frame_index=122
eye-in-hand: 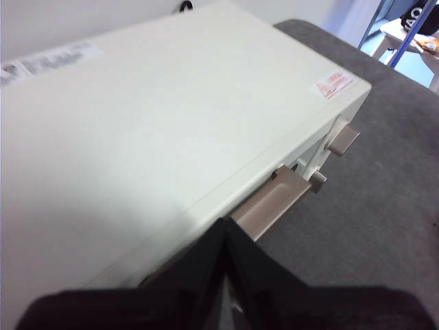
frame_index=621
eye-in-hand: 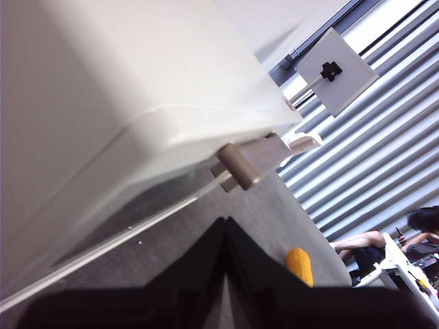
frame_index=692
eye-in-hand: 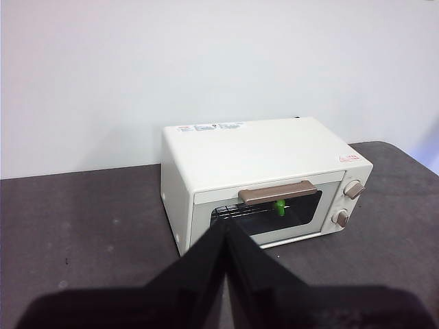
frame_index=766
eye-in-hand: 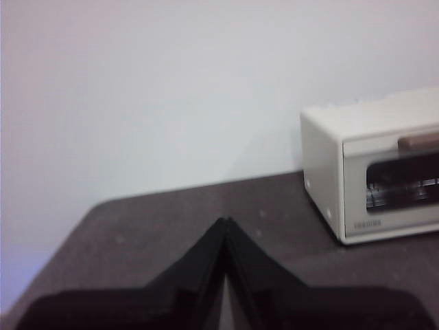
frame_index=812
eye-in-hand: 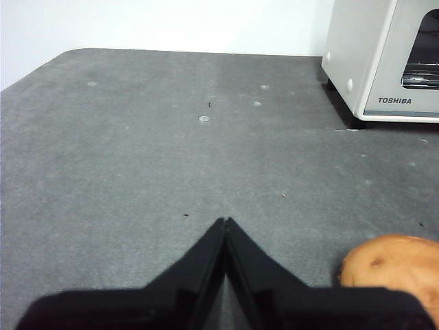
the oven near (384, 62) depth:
0.363 metres
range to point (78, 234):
0.270 metres
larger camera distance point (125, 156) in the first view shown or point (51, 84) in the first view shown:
Point (51, 84) in the first view shown
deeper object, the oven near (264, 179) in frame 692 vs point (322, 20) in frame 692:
Point (322, 20) in frame 692
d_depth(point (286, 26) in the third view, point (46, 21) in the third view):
0.173 metres
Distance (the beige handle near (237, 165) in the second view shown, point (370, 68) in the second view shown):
1.190 metres
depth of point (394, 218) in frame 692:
0.786 metres
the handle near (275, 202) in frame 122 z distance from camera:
0.215 metres
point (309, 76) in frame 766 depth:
0.764 metres
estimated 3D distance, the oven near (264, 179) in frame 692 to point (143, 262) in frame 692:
0.287 metres
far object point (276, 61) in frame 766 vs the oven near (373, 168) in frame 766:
Point (276, 61) in frame 766
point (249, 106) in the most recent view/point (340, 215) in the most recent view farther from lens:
Point (249, 106) in the most recent view
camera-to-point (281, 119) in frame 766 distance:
0.804 metres
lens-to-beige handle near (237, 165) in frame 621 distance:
0.168 metres
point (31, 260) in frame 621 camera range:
0.129 metres
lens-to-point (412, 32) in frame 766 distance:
0.729 metres
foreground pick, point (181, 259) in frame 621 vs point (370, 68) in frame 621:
Point (181, 259) in frame 621
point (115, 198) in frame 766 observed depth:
0.877 metres
